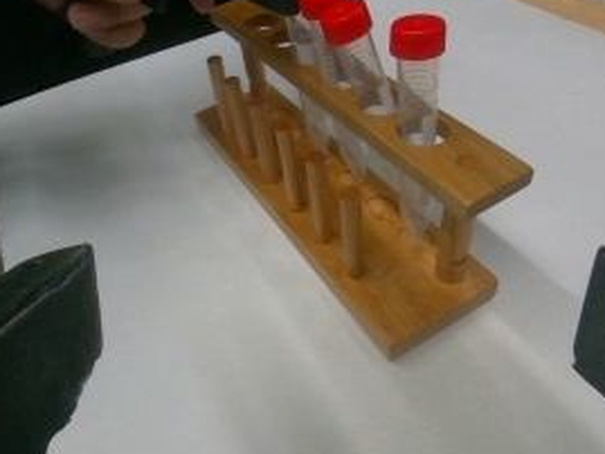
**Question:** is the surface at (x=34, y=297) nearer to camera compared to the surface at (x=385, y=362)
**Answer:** Yes.

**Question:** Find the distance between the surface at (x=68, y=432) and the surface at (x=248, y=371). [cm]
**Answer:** 8.8 centimeters.

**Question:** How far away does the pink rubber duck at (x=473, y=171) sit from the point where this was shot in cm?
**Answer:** Can't see any pink rubber duck.

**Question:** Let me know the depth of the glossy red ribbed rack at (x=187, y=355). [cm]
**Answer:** Not in frame.

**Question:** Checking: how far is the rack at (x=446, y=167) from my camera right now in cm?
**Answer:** 19.9 centimeters.

